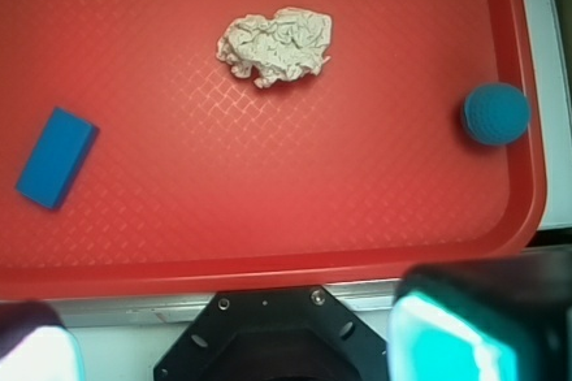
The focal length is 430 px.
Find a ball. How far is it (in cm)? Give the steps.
Position in the image: (495, 112)
Edge pixels: (462, 114), (531, 114)
Size in pixels = 531 − 462 = 69 px
True size ≈ 4.1 cm
Depth = focal length × true size ÷ size in pixels = 430 × 4.1 ÷ 69 = 25.6 cm
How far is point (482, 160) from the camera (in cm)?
28.2
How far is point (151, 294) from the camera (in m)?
0.266
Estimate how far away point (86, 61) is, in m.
0.284
